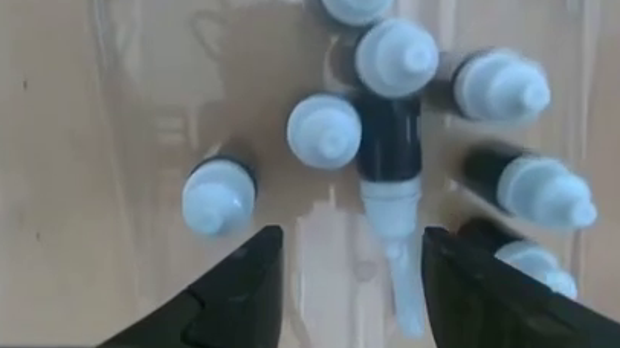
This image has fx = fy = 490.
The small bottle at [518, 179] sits 13 cm from the camera.
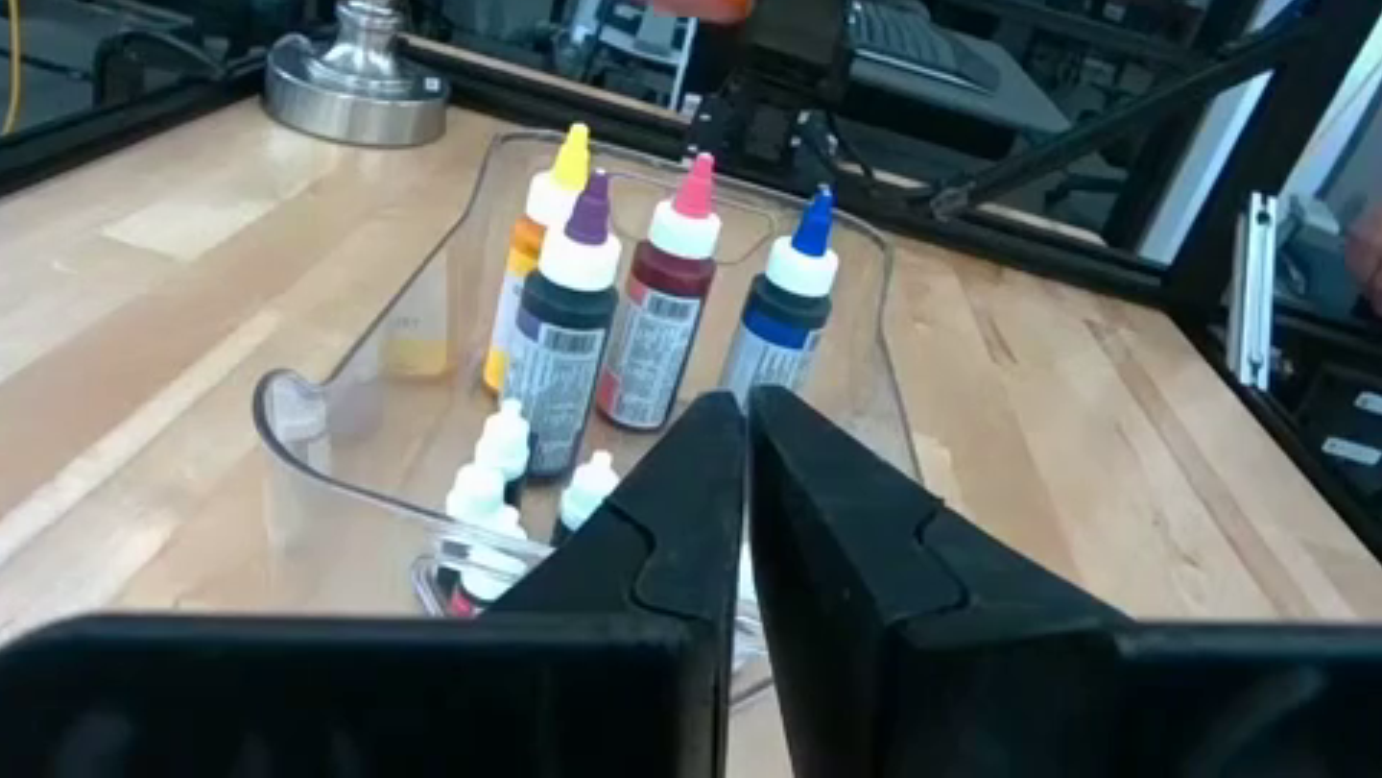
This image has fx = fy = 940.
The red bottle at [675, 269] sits 38 cm from the camera.
